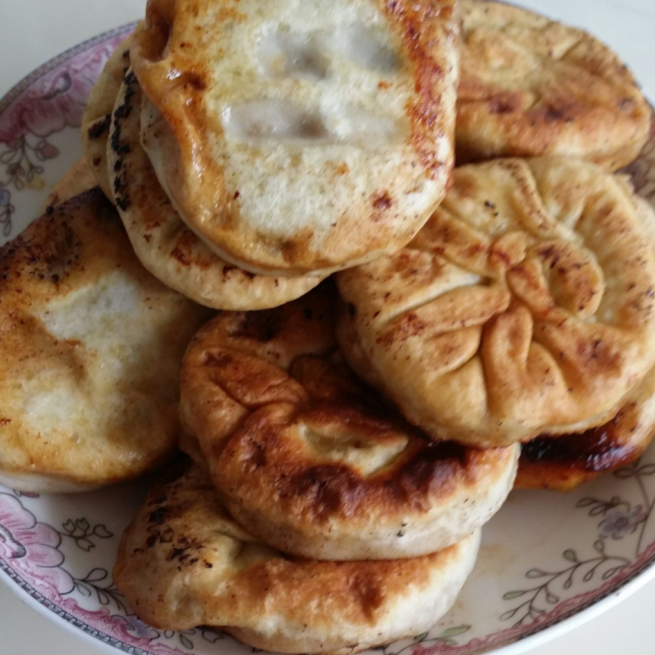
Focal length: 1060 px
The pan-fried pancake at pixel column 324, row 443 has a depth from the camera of 28 cm.
